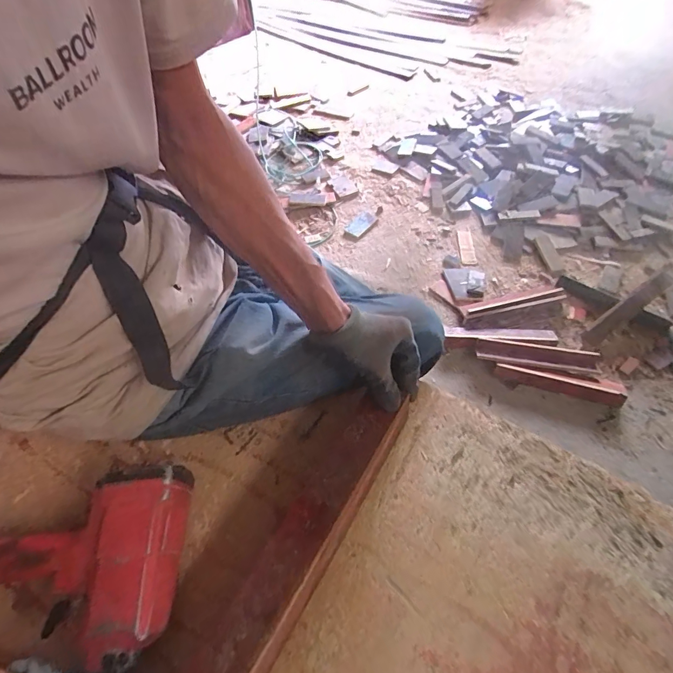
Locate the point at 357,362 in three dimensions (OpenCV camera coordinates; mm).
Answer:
(22, 27, 403)

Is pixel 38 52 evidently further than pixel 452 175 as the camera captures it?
No

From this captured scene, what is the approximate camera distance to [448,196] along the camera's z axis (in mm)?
1963

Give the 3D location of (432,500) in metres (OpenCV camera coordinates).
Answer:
(0.112, 0.191, 0.451)

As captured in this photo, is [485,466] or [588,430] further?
[588,430]

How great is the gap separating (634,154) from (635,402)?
1.661 m

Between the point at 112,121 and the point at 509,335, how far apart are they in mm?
1398

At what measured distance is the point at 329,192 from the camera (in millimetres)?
2011

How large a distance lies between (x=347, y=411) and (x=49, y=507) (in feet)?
1.206

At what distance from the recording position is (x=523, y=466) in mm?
473

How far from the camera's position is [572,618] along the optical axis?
0.381m

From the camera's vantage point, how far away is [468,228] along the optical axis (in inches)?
71.11

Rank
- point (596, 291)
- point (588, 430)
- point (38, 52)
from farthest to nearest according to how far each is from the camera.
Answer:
point (596, 291) → point (588, 430) → point (38, 52)

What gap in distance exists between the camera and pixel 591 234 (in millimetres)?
1798

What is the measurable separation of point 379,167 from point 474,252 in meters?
0.804

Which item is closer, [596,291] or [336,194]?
[596,291]

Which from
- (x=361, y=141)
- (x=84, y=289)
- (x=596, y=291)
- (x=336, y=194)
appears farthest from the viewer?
(x=361, y=141)

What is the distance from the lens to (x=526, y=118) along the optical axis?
238.4 cm

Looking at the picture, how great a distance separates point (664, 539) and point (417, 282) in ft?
4.186

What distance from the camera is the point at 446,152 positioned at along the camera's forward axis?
2.158 meters

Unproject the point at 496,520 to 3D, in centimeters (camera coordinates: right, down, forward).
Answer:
(18.1, 20.9, 43.8)

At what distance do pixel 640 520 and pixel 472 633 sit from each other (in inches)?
9.26

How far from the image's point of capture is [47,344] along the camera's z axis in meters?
0.335
